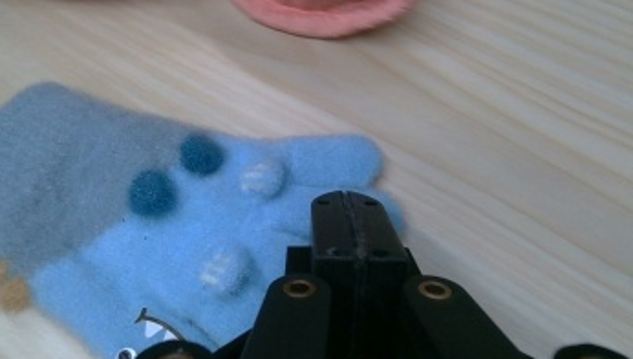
(1) Range to the surface at x=546, y=356? Measure in millimetres.
Solution: 100 mm
(2) So how far away from us is the surface at x=516, y=189 in this picture? Measure in millimetres.
Solution: 122 mm
(3) Quick check: how far is the surface at x=59, y=63 from the surface at x=370, y=174? Measure in millimetres.
Solution: 127 mm
(4) Could you estimate how far the surface at x=194, y=176 is from the camera? Measure in millimetres.
Solution: 128 mm
(5) Compute the depth of the surface at x=32, y=306 in camera coordinates. Measure in millimetres.
Solution: 113 mm
